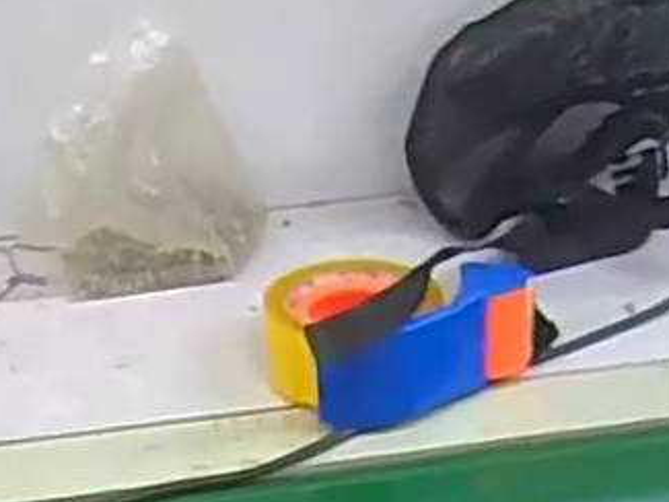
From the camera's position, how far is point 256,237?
2.863ft

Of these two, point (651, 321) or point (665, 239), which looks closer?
point (651, 321)

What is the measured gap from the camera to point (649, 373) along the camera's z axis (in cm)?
76.3

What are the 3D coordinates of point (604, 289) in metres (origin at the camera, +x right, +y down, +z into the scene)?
(0.182, 0.027, 0.880)

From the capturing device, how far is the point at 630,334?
32.57 inches

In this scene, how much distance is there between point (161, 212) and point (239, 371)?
130mm

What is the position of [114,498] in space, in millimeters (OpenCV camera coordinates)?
(-120, 136, 669)

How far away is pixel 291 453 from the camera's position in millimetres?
704

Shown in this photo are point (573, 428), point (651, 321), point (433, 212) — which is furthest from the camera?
point (433, 212)

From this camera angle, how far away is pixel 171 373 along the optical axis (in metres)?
0.760

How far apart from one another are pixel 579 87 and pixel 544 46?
3.7 cm

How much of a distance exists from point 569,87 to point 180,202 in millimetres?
275

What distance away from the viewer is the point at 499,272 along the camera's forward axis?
2.499 feet

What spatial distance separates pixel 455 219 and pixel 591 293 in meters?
0.109

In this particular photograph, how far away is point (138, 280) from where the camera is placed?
844mm

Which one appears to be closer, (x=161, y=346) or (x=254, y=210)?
(x=161, y=346)

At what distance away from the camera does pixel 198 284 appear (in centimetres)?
84.3

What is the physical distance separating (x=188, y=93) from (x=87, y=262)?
0.145 metres

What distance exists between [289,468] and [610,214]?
37.2 centimetres

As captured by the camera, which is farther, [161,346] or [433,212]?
[433,212]

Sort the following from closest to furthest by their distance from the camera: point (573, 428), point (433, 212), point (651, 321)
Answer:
point (573, 428)
point (651, 321)
point (433, 212)

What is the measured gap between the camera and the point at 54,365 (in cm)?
76.8

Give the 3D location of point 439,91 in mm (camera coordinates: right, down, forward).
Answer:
(71, -110, 890)
